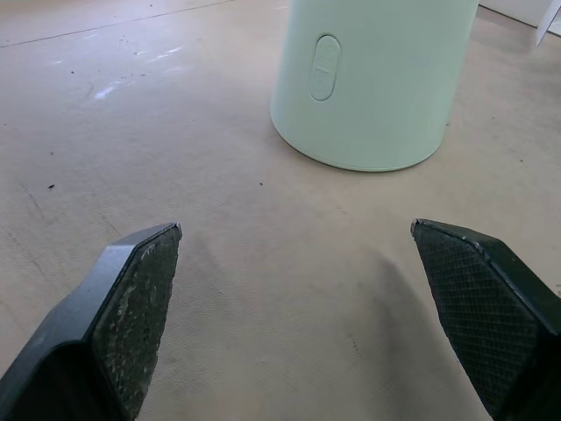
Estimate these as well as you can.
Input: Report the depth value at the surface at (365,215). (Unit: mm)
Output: 126
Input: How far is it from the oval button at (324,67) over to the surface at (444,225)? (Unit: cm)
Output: 6.9
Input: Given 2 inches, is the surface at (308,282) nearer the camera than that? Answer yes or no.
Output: no
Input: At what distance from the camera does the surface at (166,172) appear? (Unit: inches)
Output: 5.4
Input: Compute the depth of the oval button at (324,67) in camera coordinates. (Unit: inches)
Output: 4.9
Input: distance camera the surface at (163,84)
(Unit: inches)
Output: 7.2
